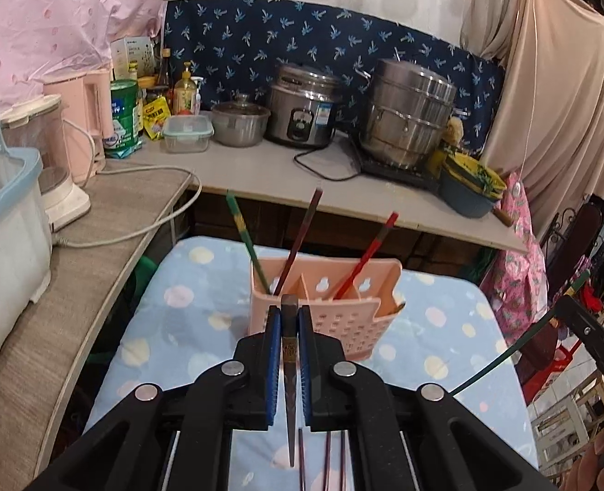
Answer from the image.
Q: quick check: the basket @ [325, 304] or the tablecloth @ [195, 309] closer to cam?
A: The basket.
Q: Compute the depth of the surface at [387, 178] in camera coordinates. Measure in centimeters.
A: 84.9 centimeters.
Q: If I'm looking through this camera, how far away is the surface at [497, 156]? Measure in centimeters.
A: 97.8 centimeters.
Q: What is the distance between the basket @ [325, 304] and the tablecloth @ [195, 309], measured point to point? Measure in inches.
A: 8.8 inches.
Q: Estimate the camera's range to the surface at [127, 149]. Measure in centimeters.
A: 63.8 centimeters.
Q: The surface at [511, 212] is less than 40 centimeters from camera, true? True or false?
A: False.
